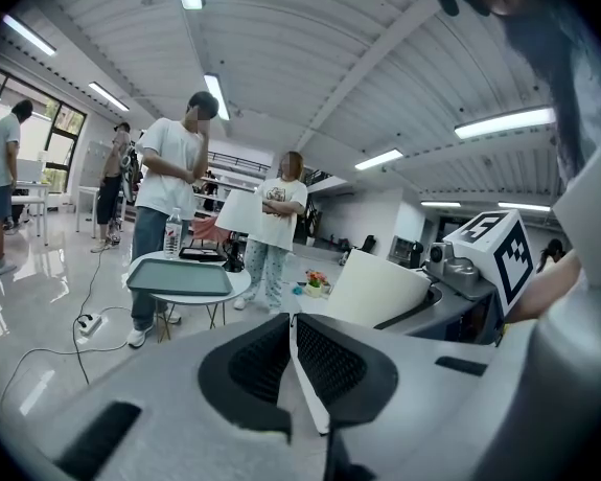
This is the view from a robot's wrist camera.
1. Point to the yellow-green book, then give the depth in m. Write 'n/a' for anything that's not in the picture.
n/a
2. From where this photo was taken, how far away is the round table? Write 'n/a' for anything that's not in the picture.
about 0.59 metres
